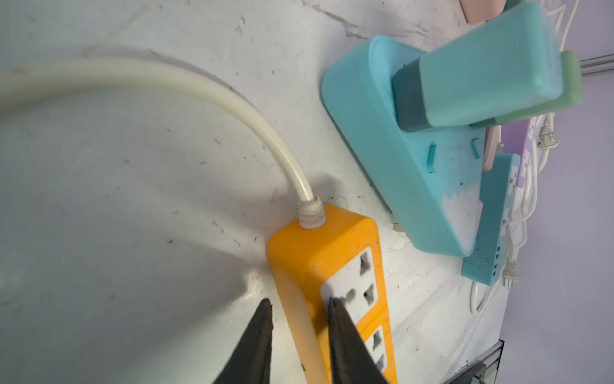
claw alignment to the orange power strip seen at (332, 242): right by 1 in, up by 1 in
